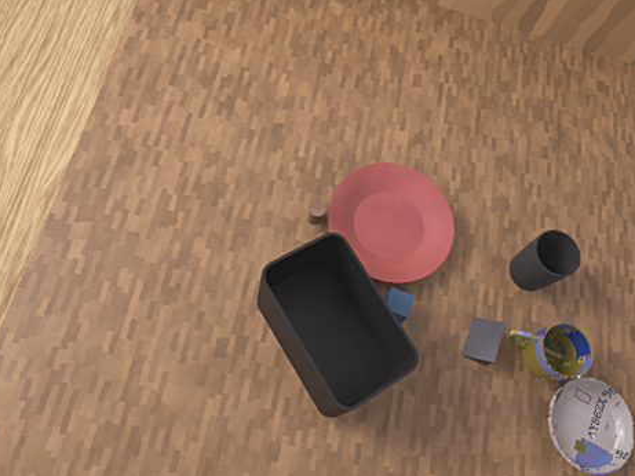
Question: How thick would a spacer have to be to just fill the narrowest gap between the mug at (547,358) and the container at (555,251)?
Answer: 63 millimetres

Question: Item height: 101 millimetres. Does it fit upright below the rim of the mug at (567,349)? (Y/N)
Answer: N

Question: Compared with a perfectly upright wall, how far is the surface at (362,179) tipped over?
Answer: 63°

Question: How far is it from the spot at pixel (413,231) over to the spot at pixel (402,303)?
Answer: 136 millimetres

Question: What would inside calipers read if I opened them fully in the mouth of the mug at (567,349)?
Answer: 75 millimetres

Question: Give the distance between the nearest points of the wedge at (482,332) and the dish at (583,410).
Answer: 104 millimetres

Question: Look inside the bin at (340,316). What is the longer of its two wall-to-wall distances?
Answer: 201 millimetres

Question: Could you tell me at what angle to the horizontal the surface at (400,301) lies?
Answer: 0°

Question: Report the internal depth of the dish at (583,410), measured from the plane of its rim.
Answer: 22 millimetres

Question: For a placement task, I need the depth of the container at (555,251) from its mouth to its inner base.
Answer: 87 millimetres

